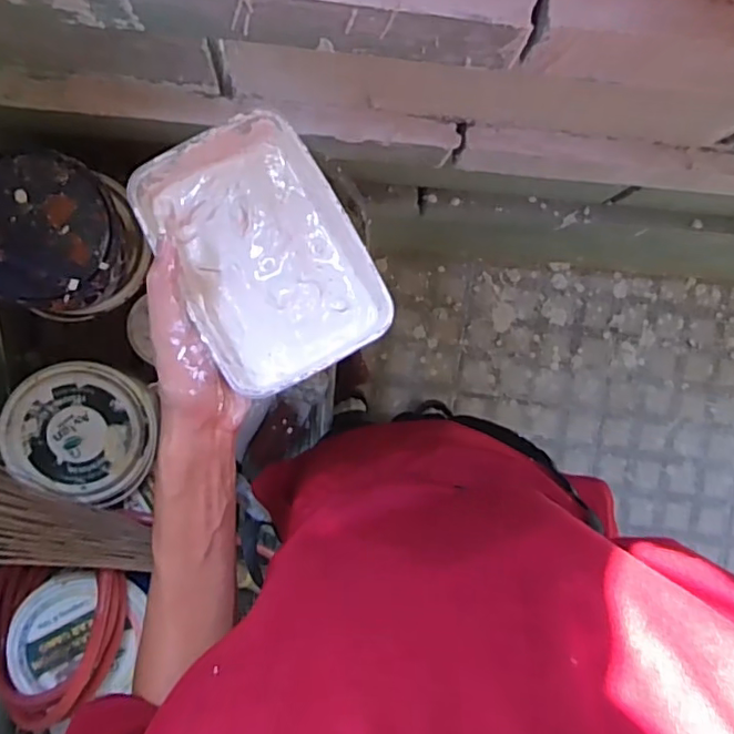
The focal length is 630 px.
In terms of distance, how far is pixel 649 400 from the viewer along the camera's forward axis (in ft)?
5.376

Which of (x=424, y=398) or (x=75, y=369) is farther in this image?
(x=424, y=398)

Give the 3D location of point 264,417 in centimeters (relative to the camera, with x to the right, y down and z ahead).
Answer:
(-15.7, 7.7, 95.9)

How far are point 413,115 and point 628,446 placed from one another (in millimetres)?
1180

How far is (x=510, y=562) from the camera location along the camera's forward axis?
343mm

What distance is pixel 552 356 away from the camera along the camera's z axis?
1.605 metres

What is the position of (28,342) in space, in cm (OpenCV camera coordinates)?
(-48.9, -3.6, 90.4)

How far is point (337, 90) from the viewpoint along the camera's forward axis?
0.719m

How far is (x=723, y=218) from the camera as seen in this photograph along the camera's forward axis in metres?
1.076

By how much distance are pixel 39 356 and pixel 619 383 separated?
1.339m

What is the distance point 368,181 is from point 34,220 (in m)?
0.565

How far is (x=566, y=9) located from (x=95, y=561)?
2.377 feet

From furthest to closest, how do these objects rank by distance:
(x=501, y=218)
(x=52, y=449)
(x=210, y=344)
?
(x=501, y=218)
(x=52, y=449)
(x=210, y=344)

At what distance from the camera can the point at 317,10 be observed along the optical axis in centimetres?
49.8

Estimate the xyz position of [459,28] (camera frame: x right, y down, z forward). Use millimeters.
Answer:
(76, -278, 514)

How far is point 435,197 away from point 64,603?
809 mm

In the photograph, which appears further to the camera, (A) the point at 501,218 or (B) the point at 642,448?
(B) the point at 642,448

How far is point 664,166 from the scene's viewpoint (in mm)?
807

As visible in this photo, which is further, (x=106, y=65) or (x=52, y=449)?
(x=52, y=449)

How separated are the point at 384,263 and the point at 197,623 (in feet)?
4.007

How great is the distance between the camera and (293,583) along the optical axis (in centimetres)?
37.2

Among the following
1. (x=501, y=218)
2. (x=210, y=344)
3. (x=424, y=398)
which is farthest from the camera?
(x=424, y=398)

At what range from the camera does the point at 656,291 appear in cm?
162.8
